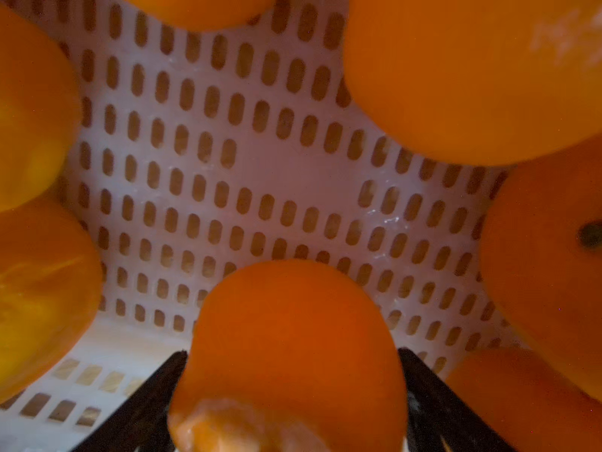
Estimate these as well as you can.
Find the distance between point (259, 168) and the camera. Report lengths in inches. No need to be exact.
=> 4 in
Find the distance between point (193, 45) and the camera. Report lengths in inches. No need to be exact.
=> 3 in
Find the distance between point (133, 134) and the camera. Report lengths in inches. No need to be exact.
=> 4 in
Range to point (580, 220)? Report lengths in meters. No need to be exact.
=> 0.07 m
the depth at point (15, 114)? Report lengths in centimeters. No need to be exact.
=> 6 cm
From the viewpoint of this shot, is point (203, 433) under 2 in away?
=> no
